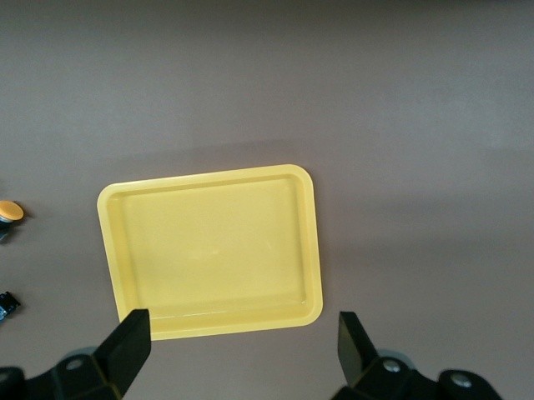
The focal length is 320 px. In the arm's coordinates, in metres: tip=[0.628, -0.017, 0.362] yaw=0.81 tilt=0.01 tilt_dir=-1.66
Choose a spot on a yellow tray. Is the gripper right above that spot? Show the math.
Yellow tray: at (214, 252)
Where the gripper would land: (262, 210)
Offset right in the picture ≈ -0.082 m
Offset up in the picture ≈ -0.069 m
Picture right, in the arm's axes = (cos(yaw), sin(yaw)) = (cos(0.81), sin(0.81)) = (0.689, 0.724)
Picture up, in the arm's axes = (-sin(yaw), cos(yaw)) = (-0.724, 0.689)
Move = offset right × picture right + offset up × picture up = -0.082 × (0.689, 0.724) + (-0.069) × (-0.724, 0.689) = (-0.007, -0.107) m
Goal = tip + move = (0.628, -0.017) + (-0.007, -0.107) = (0.621, -0.124) m
Distance to move = √((-0.007)² + (-0.107)²) = 0.107 m
Lined up (within 0.02 m)? 0.107 ≥ 0.02, so no
